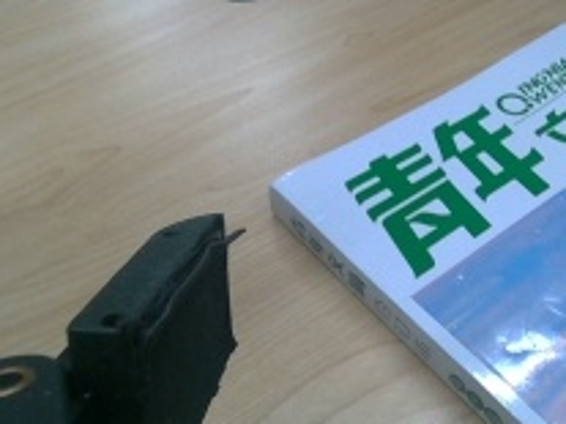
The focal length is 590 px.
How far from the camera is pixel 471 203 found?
0.701 feet

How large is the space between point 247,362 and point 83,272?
7.4cm

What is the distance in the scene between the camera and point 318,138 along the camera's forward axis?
27.3 cm

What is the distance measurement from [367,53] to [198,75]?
9.1 cm

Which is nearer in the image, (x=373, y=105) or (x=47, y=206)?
(x=47, y=206)

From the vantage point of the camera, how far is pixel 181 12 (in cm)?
36.4

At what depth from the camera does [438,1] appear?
1.184 ft

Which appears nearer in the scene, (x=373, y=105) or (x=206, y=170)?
(x=206, y=170)

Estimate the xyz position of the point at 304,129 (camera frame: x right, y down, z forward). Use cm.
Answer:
(1.1, -3.8, 27.8)

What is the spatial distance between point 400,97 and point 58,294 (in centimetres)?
17.8

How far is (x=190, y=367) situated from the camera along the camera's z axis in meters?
0.076

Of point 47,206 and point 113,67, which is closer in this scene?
point 47,206

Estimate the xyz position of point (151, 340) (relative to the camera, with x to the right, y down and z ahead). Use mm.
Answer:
(-14, 14, 66)

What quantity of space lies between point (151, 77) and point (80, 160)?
0.067 meters

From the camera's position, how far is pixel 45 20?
1.198ft

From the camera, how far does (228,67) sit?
0.320m

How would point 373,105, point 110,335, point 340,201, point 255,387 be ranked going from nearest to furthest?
point 110,335 → point 255,387 → point 340,201 → point 373,105

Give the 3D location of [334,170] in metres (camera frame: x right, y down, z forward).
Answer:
(0.021, -0.016, 0.232)

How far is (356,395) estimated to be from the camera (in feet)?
0.600

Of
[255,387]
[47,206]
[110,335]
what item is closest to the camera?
[110,335]

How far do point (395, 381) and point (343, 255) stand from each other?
0.150ft

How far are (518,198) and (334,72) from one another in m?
0.133

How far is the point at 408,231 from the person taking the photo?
20.7 cm
